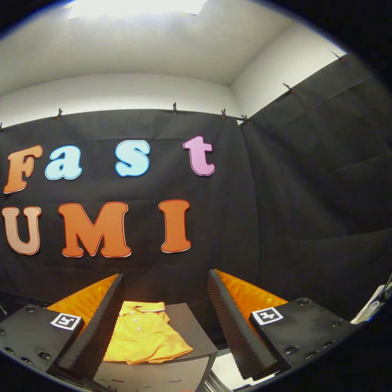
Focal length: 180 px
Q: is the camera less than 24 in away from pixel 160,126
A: no
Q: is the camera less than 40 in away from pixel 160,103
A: no
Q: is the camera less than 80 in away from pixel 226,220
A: yes
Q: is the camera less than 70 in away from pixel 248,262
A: yes
